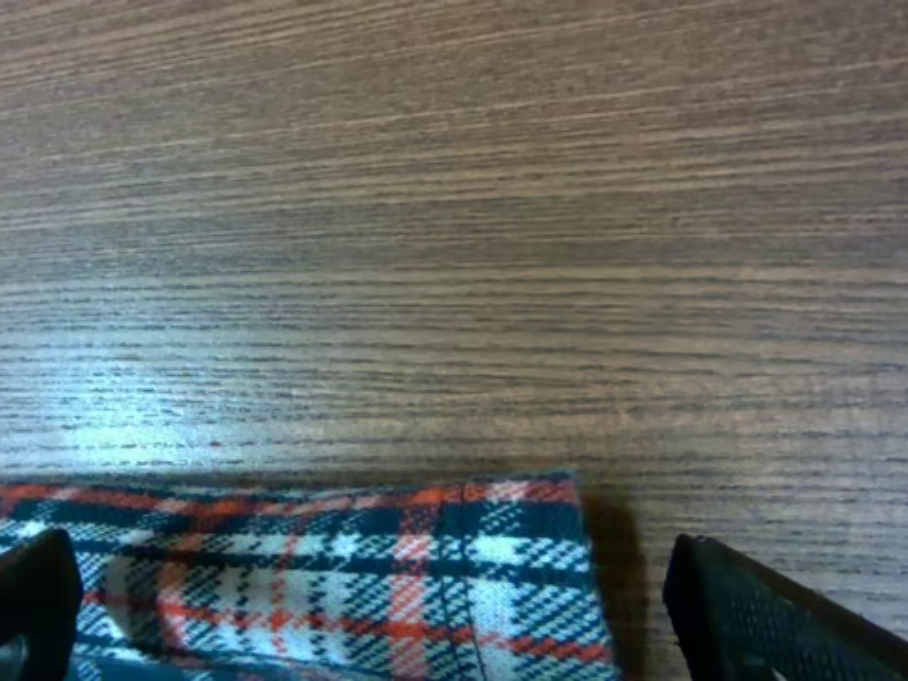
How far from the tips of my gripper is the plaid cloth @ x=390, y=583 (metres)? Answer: around 0.006 metres
